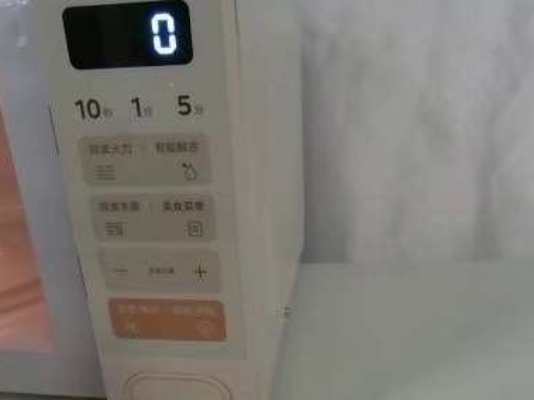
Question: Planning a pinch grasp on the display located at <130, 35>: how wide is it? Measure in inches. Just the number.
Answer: 0.9

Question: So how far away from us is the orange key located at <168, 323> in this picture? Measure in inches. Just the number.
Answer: 10.6

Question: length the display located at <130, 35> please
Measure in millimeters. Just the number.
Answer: 52

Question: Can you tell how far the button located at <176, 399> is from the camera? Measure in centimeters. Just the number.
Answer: 28.9

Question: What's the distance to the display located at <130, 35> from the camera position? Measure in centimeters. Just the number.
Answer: 21.8

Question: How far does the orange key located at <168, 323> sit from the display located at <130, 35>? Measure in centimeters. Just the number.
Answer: 13.0

